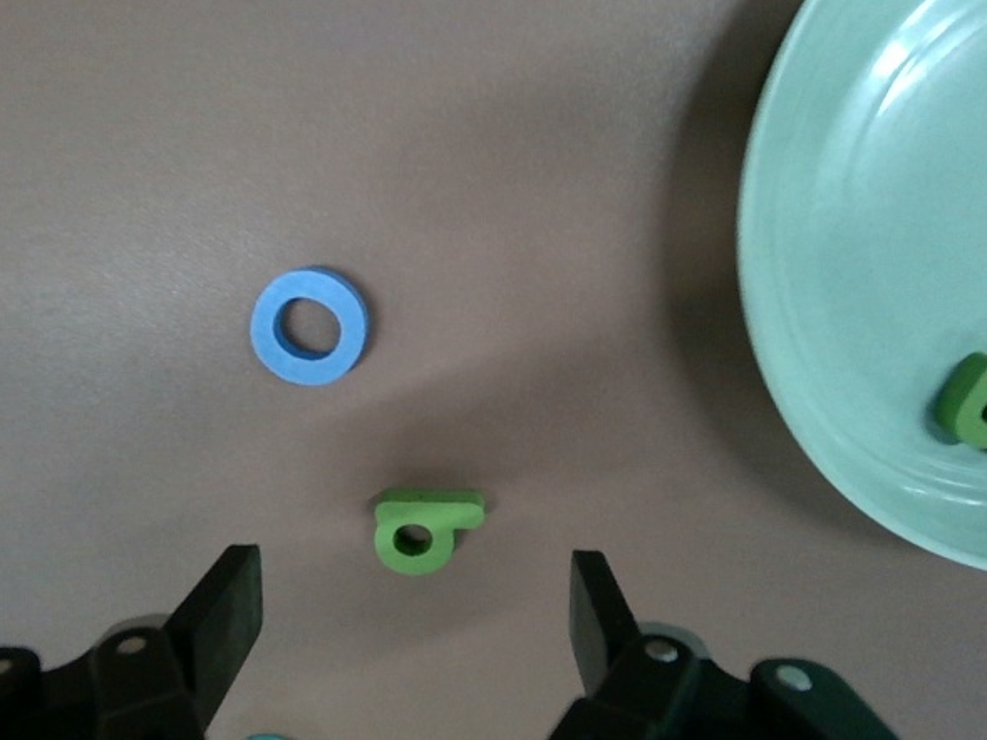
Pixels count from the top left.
<question>Before approaching the green plate seen at (862, 221), how far must I move horizontally and vertically to be lined up? No need to be exact.</question>
<answer>Right by 12 cm; up by 9 cm</answer>
<question>would 0.8 cm of forward travel leave the gripper short of the green plate seen at (862, 221)
(Y/N)</question>
<answer>Y</answer>
